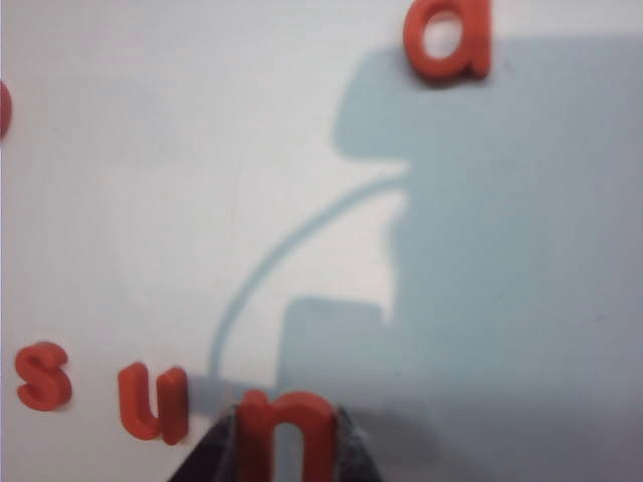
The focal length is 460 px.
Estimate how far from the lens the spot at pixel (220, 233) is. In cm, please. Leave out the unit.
13.8
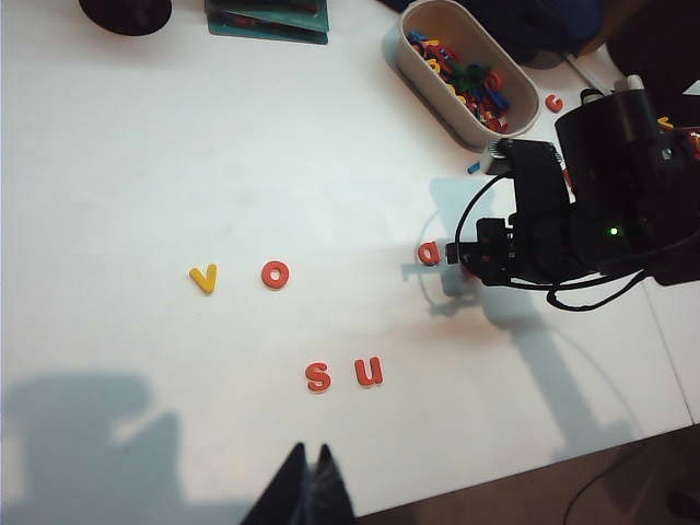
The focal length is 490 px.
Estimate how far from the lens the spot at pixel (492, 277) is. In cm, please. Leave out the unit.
41.9
